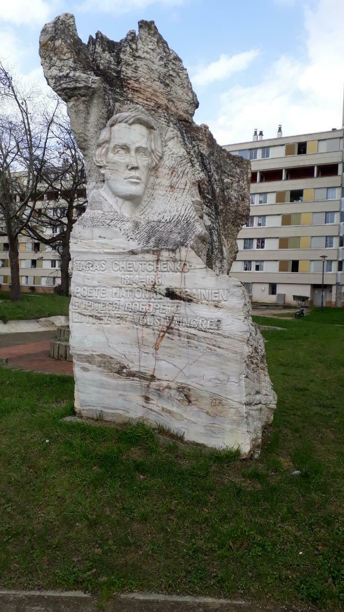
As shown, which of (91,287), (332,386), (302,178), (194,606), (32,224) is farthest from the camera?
(302,178)

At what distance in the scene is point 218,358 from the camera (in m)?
3.72

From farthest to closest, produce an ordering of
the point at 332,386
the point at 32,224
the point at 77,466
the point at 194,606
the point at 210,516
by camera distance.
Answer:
the point at 32,224 > the point at 332,386 > the point at 77,466 > the point at 210,516 > the point at 194,606

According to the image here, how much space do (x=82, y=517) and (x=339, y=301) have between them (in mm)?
31285

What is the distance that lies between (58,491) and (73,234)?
239 centimetres

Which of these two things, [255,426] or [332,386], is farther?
[332,386]

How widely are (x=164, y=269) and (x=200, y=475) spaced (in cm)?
182

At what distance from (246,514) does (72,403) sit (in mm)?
2339

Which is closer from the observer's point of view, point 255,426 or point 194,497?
point 194,497

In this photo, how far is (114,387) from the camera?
4.21 metres

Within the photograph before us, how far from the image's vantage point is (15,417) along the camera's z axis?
4480 millimetres

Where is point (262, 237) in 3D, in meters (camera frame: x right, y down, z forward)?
(7.33, -5.58, 33.94)

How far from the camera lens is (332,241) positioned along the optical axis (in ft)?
105

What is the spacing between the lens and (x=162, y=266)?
3.91m

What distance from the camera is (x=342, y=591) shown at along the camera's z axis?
2428 mm

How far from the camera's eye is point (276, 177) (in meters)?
34.0

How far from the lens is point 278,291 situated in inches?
1314

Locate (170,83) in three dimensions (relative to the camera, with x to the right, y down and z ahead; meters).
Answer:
(-0.02, -2.34, 4.38)

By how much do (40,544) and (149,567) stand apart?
0.75 m

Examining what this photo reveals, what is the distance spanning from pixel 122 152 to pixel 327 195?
31055mm

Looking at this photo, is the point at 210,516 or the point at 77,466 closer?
the point at 210,516

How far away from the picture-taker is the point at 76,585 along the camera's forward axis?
2490mm

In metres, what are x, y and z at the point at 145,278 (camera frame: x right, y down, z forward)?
(-0.26, -0.27, 3.99)
